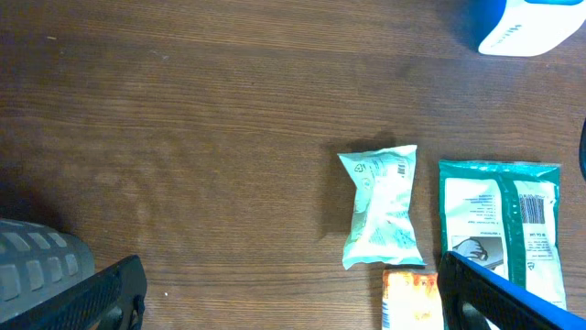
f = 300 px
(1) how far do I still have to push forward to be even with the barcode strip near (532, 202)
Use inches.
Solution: 8.0 inches
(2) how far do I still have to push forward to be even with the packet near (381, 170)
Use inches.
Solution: 7.5 inches
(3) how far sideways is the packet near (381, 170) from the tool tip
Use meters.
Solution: 0.087 meters right
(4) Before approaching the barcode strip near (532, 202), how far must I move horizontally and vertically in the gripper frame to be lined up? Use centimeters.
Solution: 26.3 centimeters right, then 10.6 centimeters down
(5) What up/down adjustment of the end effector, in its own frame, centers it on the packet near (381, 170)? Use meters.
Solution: 0.061 meters down
